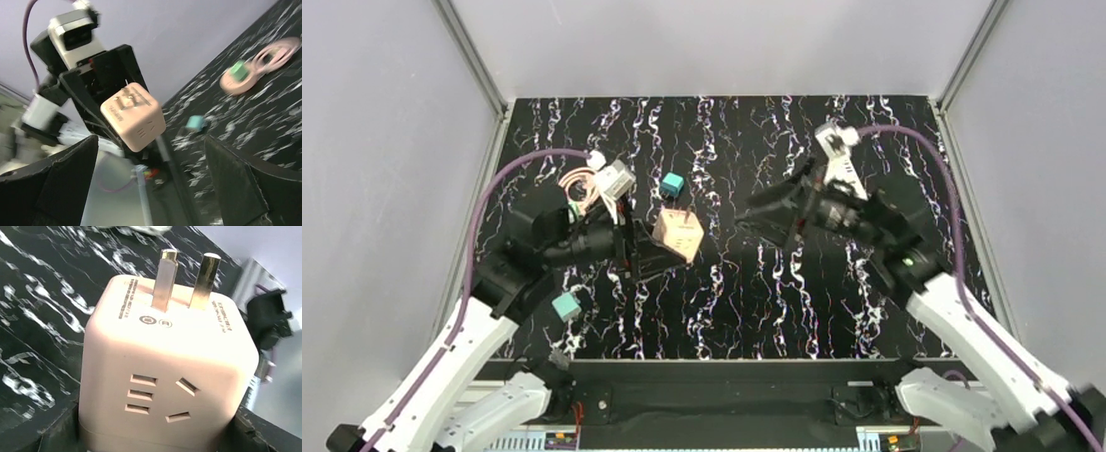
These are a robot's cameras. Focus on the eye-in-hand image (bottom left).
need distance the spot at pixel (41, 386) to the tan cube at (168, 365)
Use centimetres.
36.3 cm.
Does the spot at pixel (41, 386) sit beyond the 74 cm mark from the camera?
No.
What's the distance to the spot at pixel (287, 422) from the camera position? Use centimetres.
59.0 cm.
